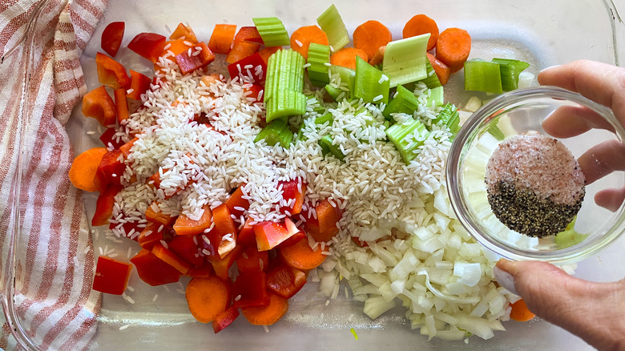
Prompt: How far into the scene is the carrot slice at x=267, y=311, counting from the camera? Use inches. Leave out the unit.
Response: 14.0

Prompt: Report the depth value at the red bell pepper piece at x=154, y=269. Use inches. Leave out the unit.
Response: 13.9

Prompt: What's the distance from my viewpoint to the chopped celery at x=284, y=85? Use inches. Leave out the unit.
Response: 13.5

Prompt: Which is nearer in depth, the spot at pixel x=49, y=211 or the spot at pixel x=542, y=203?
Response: spot at pixel x=542, y=203

